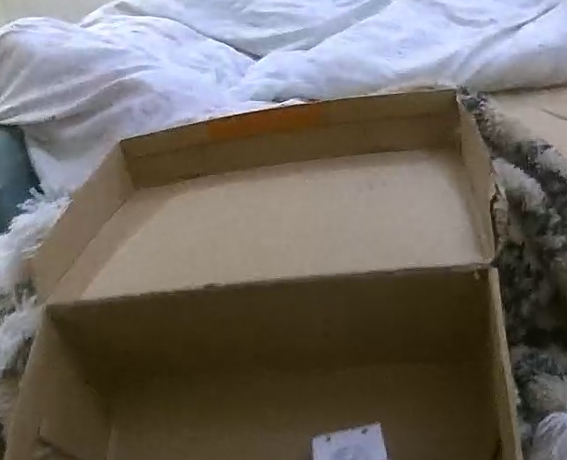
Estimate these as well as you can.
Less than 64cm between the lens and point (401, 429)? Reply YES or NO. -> YES
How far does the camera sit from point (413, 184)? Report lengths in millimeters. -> Its depth is about 362mm.
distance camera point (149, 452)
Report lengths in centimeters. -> Looks like 35.5cm.
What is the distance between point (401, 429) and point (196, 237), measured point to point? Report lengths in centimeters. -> The distance is about 18.4cm.
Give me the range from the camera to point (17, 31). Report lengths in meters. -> Around 0.677m.
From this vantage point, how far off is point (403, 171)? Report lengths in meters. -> 0.384m.
